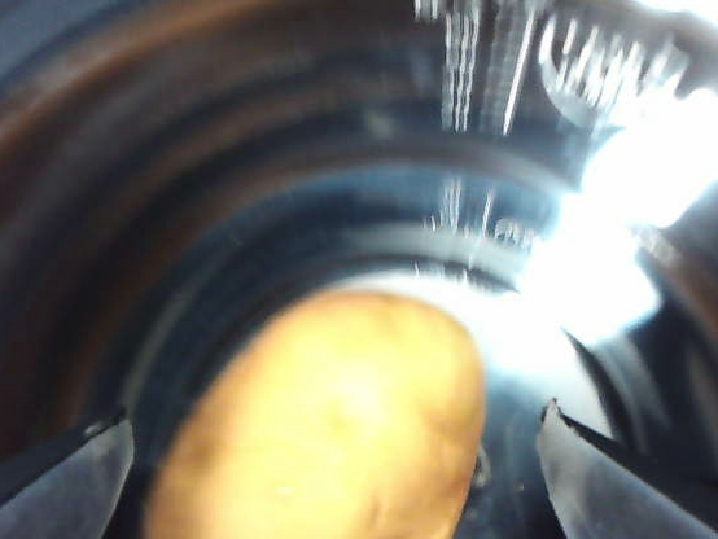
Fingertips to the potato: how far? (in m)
Around 0.032 m, I'd say.
